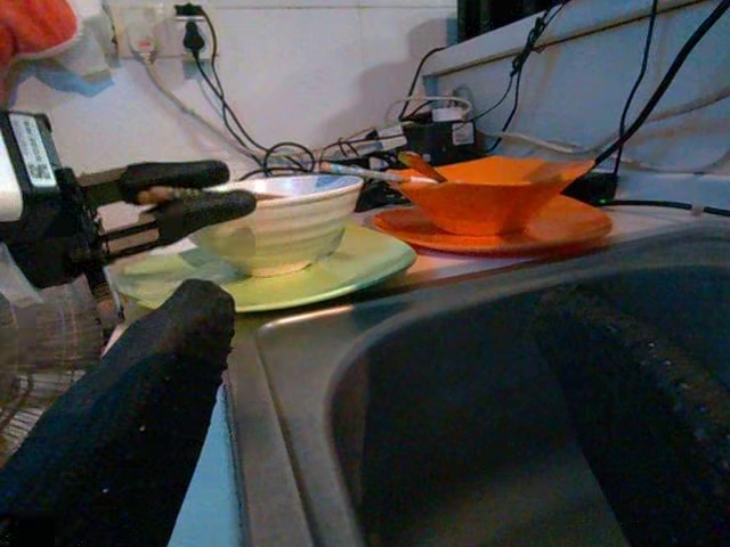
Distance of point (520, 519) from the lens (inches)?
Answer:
12.9 in
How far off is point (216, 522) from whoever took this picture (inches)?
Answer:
5.5 in
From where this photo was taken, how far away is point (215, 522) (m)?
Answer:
0.139 m
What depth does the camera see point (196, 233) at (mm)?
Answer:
317 mm
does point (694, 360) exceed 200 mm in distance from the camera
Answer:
no
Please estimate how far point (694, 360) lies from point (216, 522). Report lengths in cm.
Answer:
13.4 cm
